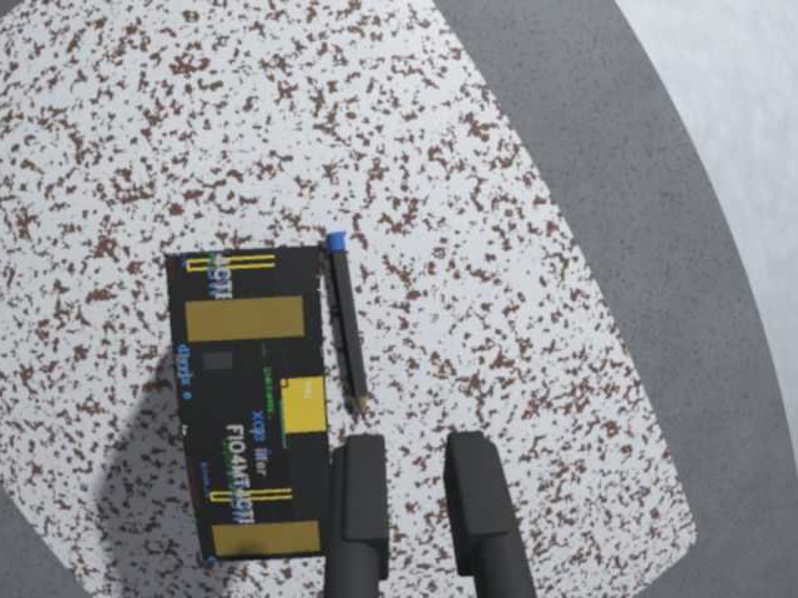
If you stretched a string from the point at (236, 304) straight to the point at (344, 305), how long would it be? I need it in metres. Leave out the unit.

0.131

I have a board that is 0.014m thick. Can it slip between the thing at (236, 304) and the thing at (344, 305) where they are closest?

No

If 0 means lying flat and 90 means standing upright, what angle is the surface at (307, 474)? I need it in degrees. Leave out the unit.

0

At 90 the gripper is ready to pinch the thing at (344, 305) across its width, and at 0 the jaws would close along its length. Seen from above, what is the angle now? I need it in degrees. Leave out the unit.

82

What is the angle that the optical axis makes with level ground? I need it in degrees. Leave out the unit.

78

